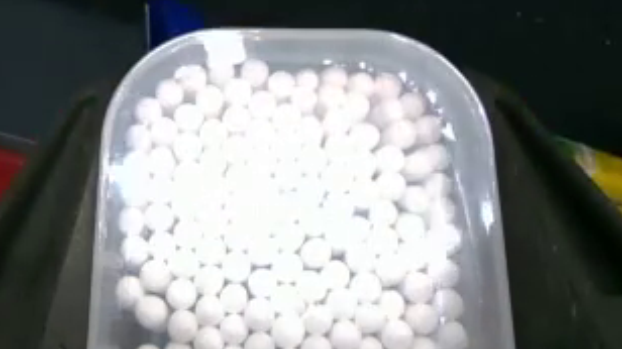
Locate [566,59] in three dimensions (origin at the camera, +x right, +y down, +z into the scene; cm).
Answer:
(25.8, -11.9, 70.0)

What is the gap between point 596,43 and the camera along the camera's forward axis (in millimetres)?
686

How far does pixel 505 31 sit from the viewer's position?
678 mm

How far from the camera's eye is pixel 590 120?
2.472 ft

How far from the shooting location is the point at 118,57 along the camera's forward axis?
45.9 cm

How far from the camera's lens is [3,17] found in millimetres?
444

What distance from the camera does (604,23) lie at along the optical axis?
0.669 meters

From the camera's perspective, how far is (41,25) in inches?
17.83

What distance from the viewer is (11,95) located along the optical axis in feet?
1.326

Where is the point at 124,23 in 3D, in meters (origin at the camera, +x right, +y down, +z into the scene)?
(-0.143, -0.115, 0.484)
